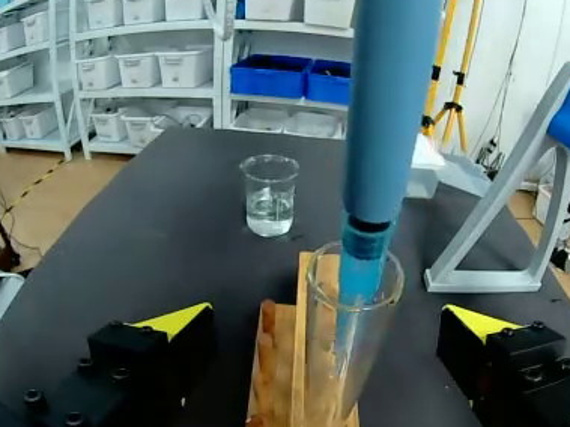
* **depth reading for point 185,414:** 21 cm.
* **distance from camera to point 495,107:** 199 cm.
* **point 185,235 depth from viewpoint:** 39 cm.
